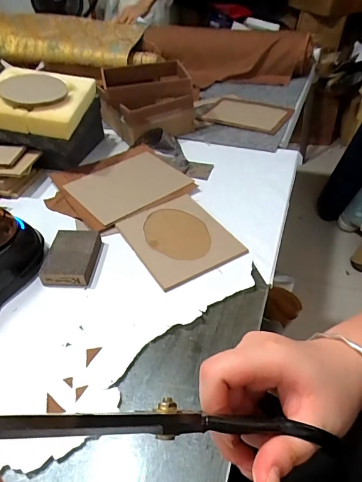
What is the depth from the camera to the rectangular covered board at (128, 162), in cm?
72.5
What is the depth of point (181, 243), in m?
0.584
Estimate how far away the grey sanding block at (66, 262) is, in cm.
55.8
